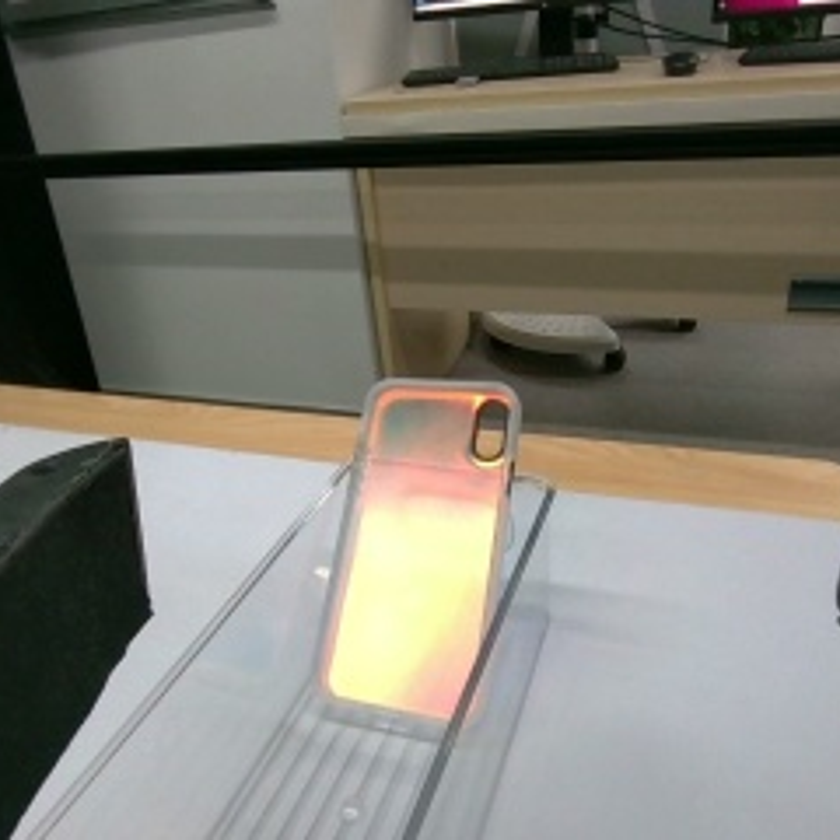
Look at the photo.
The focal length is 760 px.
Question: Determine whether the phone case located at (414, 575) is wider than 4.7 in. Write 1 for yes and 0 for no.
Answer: 0

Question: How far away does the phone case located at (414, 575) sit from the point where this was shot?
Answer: ~32.5 cm

